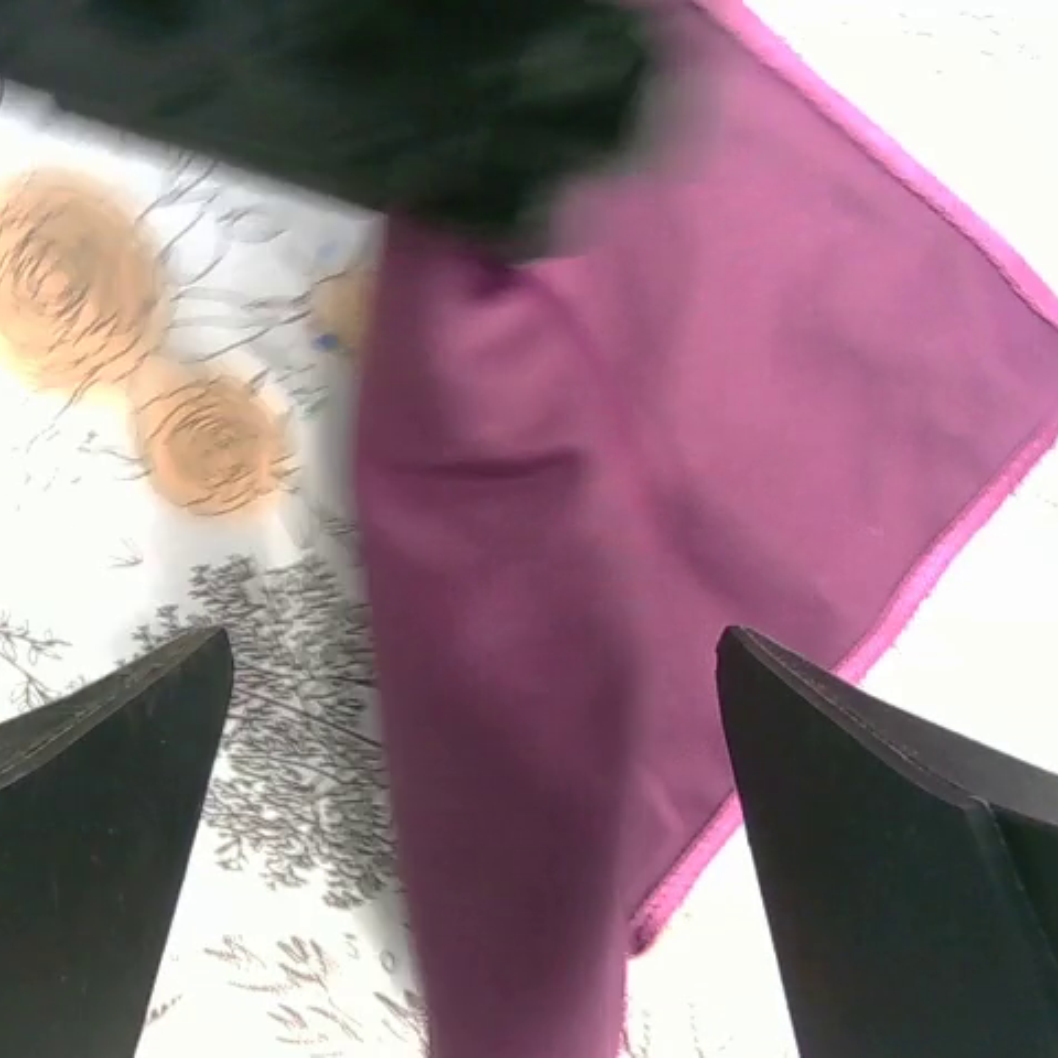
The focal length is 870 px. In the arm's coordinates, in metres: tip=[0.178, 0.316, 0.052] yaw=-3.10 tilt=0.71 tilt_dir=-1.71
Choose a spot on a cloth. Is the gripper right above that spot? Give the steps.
Cloth: pixel (289, 959)
Where the gripper would land: (457, 620)
Gap right in the image ≈ -0.037 m
Gap up in the image ≈ -0.087 m
Image right, in the arm's axes = (cos(yaw), sin(yaw)) = (cos(-3.10), sin(-3.10)) = (-0.999, -0.042)
Image up, in the arm's axes = (-sin(yaw), cos(yaw)) = (0.042, -0.999)
Move = gap right × image right + gap up × image up = -0.037 × (-0.999, -0.042) + (-0.087) × (0.042, -0.999) = (0.033, 0.088) m
Goal = tip + move = (0.178, 0.316) + (0.033, 0.088) = (0.211, 0.404) m
Length of the move = √(0.033² + 0.088²) = 0.094 m
Lined up (within 0.02 m)? 0.094 ≥ 0.02, so no
